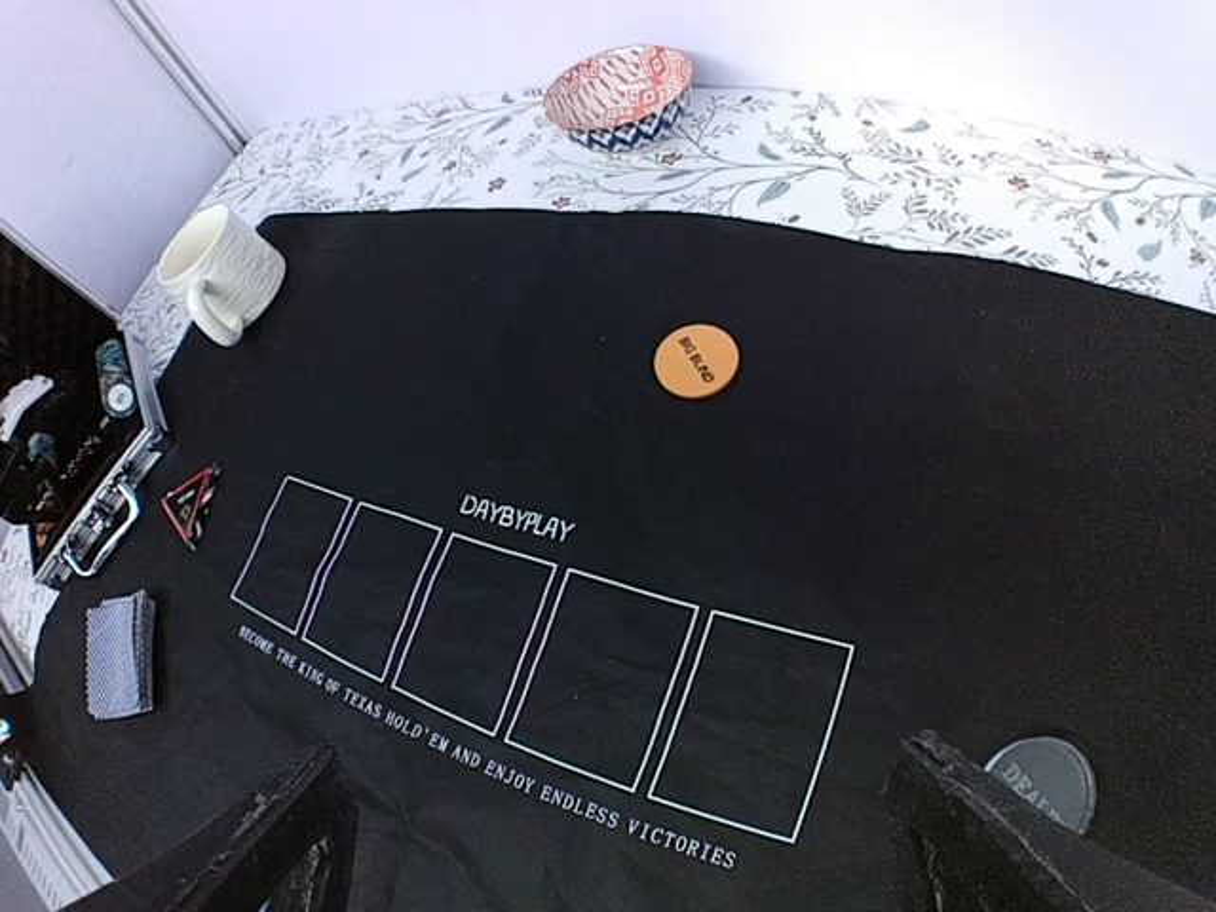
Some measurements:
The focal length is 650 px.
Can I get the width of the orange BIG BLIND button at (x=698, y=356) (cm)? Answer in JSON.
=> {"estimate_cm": 4.8}
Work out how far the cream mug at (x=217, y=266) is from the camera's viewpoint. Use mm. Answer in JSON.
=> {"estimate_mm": 458}
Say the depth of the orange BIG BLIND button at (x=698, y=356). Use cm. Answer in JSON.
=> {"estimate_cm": 36.5}
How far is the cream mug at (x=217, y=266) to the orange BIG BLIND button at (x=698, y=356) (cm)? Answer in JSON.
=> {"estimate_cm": 40.4}
